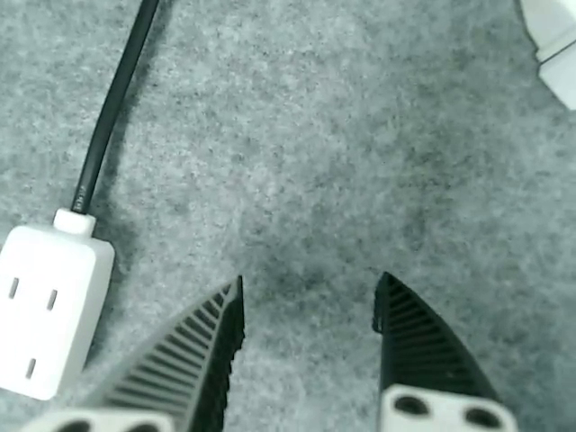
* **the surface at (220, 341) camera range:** 10.0 cm.
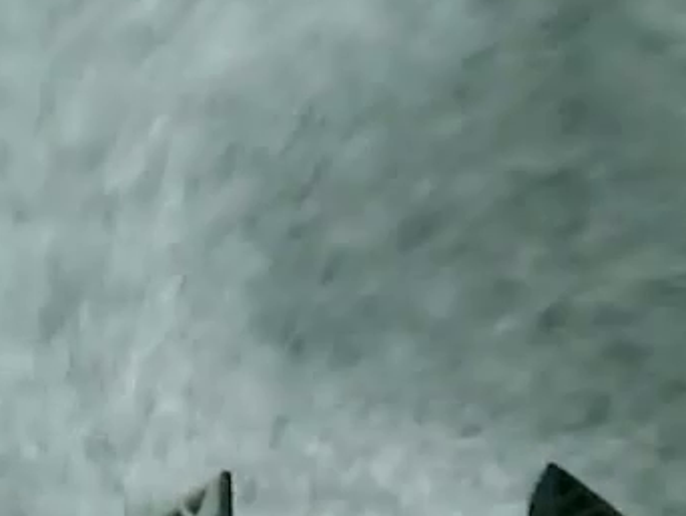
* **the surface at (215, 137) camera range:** 12.9 cm.
